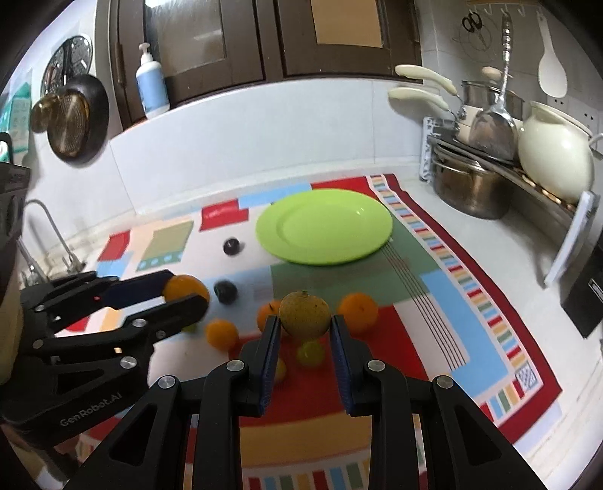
Of pixel (440, 369) and pixel (348, 102), the one in front from the camera's view is pixel (440, 369).
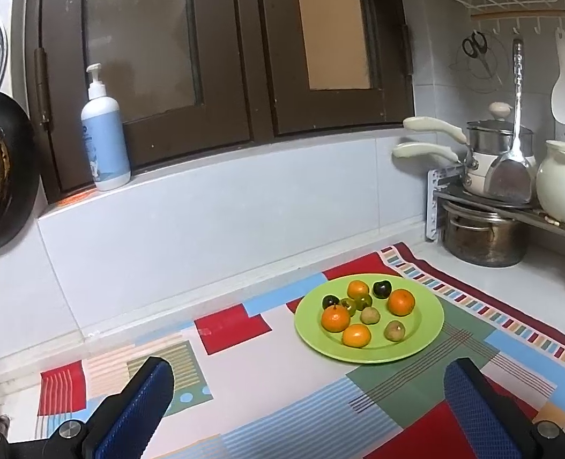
Of pixel (332, 55) and pixel (514, 227), the one in front from the camera's view is pixel (514, 227).
